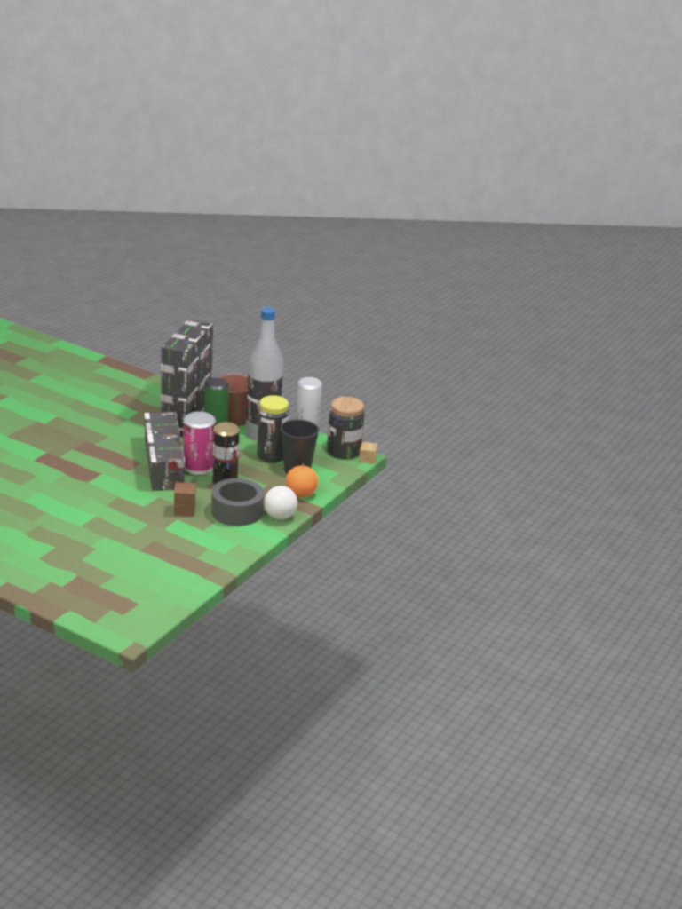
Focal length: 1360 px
- distance between the ball @ x=281, y=502 and the box @ x=186, y=369: 0.41 m
- farther from camera (point x=221, y=217 vs the ball @ x=281, y=502): point x=221, y=217
- measured depth of the jar @ x=271, y=428: 2.88 m
- the box @ x=186, y=369 depth from viewpoint: 2.92 m
- distance from camera to the cup @ x=298, y=443: 2.84 m
- farther from lens, point x=557, y=234 or point x=255, y=509: point x=557, y=234
